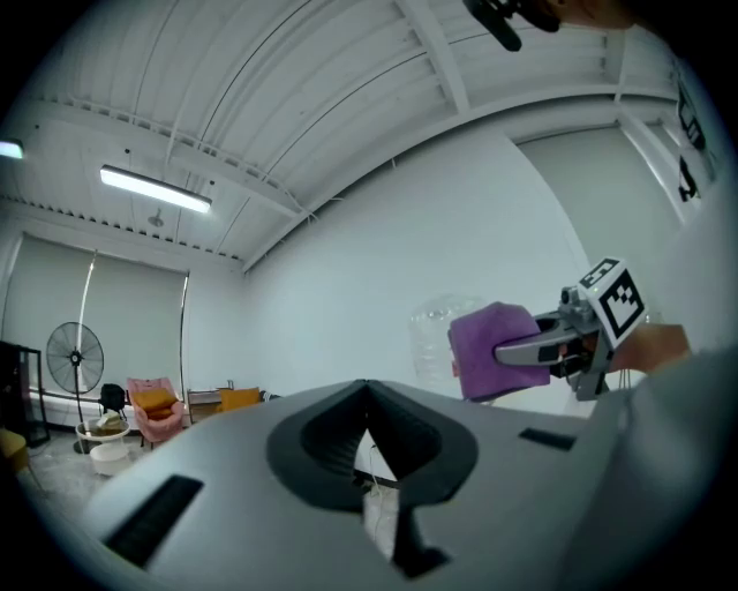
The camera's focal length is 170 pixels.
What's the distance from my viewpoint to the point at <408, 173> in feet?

4.3

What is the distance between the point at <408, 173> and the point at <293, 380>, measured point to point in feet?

7.9

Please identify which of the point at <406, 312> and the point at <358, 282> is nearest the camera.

point at <406, 312>

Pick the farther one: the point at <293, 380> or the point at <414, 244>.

point at <293, 380>

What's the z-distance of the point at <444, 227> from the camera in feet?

3.6

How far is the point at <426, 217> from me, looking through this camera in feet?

3.9

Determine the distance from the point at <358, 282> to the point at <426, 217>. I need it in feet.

2.4

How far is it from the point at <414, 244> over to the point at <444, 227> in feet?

0.8

